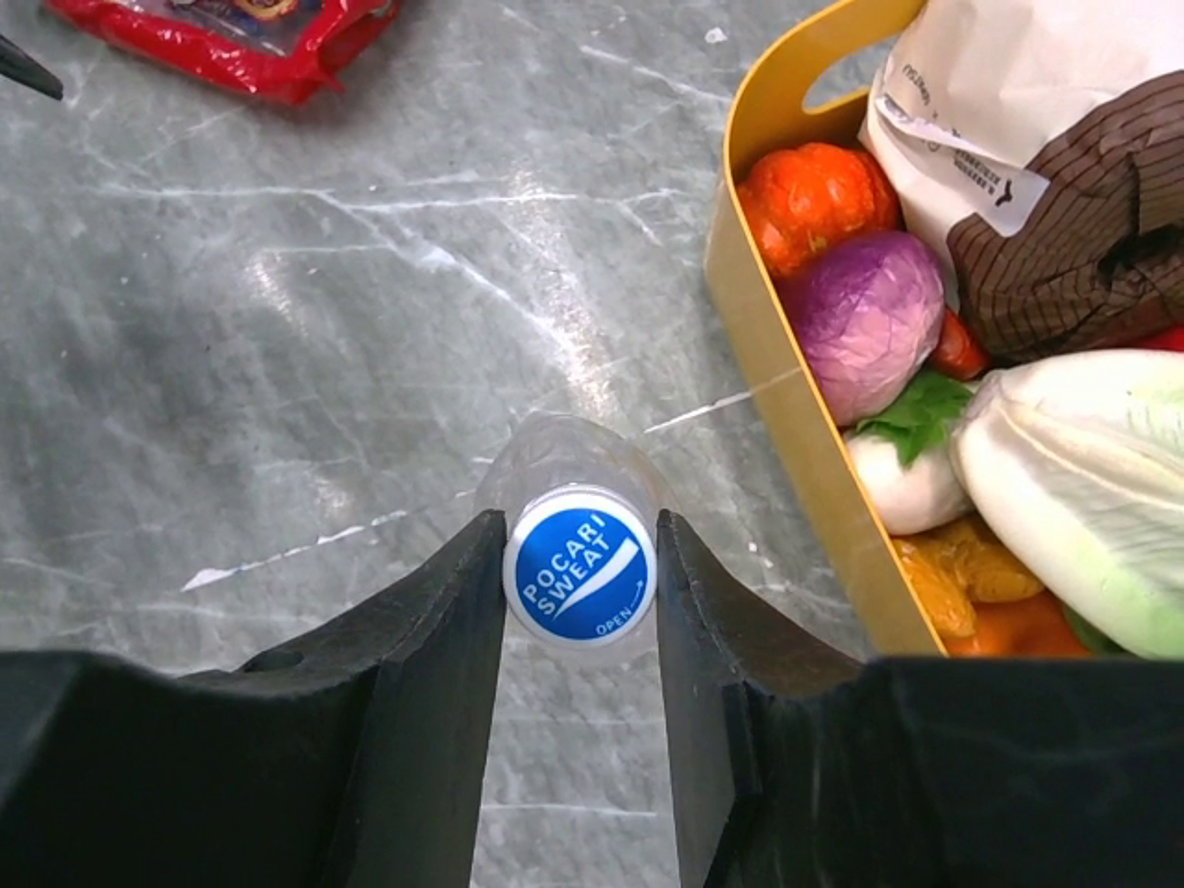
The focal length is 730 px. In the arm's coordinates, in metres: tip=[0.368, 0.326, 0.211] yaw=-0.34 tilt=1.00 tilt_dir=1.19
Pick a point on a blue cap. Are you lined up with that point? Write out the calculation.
Blue cap: at (578, 568)
Where the gripper would land if it went straight down: (579, 529)
Error right in the picture ≈ -0.001 m
Error up in the picture ≈ -0.007 m
Picture right, in the arm's axes = (cos(yaw), sin(yaw)) = (cos(-0.34), sin(-0.34)) = (0.943, -0.333)
Picture up, in the arm's axes = (-sin(yaw), cos(yaw)) = (0.333, 0.943)
Move = error right · picture right + error up · picture up = -0.001 · (0.943, -0.333) + (-0.007) · (0.333, 0.943) = (-0.003, -0.006) m
Goal = tip + move = (0.368, 0.326) + (-0.003, -0.006) = (0.365, 0.320) m
Distance to move = √((-0.003)² + (-0.006)²) = 0.007 m
Lined up (within 0.02 m)? 0.007 < 0.02, so yes
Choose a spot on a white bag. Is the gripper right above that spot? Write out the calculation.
White bag: at (999, 76)
Where the gripper would land if it went straight down: (579, 529)
Error right in the picture ≈ 0.134 m
Error up in the picture ≈ 0.143 m
Picture right, in the arm's axes = (cos(yaw), sin(yaw)) = (cos(-0.34), sin(-0.34)) = (0.943, -0.333)
Picture up, in the arm's axes = (-sin(yaw), cos(yaw)) = (0.333, 0.943)
Move = error right · picture right + error up · picture up = 0.134 · (0.943, -0.333) + 0.143 · (0.333, 0.943) = (0.174, 0.090) m
Goal = tip + move = (0.368, 0.326) + (0.174, 0.090) = (0.542, 0.416) m
Distance to move = √(0.174² + 0.090²) = 0.196 m
Lined up (within 0.02 m)? 0.196 ≥ 0.02, so no
